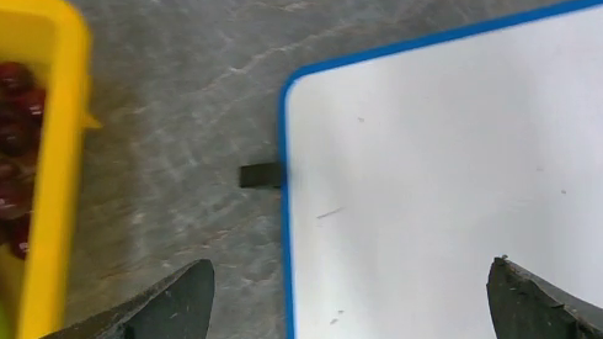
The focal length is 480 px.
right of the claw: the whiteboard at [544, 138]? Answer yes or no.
Yes

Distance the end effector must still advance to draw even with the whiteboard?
Around 0.088 m

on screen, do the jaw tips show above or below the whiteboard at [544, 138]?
Below

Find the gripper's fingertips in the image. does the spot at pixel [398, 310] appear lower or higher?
Lower

